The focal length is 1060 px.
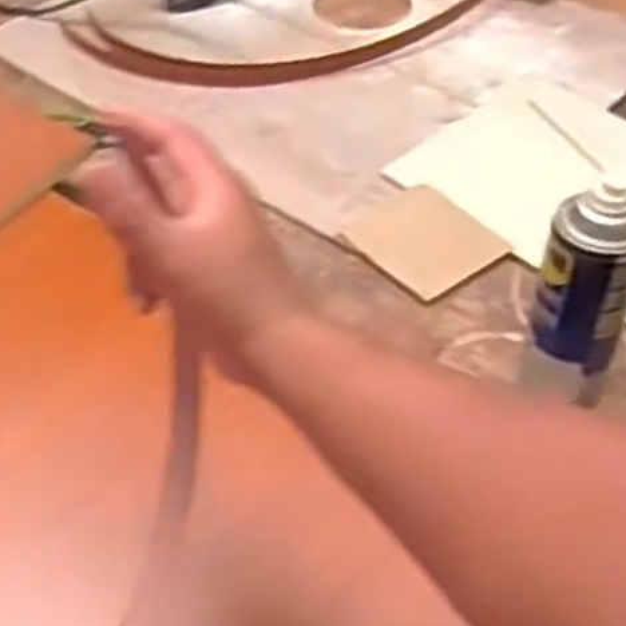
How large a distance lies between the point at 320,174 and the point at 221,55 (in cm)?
25.3

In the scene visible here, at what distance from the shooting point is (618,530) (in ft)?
1.198

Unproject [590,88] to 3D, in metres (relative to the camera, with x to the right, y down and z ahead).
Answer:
(0.274, -0.224, 1.121)

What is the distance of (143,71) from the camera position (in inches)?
45.67

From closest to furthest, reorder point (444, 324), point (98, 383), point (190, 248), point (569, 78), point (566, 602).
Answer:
point (566, 602), point (190, 248), point (98, 383), point (444, 324), point (569, 78)

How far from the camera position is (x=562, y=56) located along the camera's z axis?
3.789 ft

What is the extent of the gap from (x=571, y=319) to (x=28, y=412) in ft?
1.273

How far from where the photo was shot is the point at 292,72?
114.6 cm

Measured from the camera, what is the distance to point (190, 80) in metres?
1.152

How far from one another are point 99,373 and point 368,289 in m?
0.247

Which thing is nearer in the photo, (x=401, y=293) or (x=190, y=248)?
(x=190, y=248)

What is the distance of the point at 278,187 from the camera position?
38.74 inches

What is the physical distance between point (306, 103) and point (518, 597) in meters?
0.780

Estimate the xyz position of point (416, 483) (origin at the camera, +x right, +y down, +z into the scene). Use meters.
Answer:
(0.039, 0.066, 0.417)

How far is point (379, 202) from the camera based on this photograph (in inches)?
38.39

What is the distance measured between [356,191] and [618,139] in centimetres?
25.2

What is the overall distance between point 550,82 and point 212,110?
1.126ft

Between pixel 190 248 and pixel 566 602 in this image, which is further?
pixel 190 248

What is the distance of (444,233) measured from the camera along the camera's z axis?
37.20 inches

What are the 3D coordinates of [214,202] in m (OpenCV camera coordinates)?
(-0.045, -0.051, 0.487)

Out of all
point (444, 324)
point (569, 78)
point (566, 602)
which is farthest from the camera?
point (569, 78)

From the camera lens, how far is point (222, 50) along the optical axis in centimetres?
116.7

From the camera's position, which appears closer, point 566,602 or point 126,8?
point 566,602
